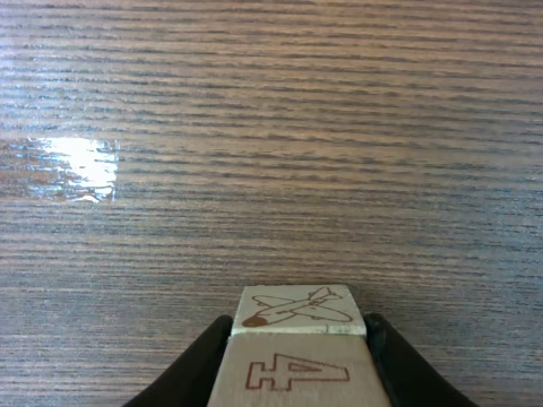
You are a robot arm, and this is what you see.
From this vantage point, how far off is the pale wooden cube @ (300, 310)? Round it. Say it as you would aloud. -> four inches
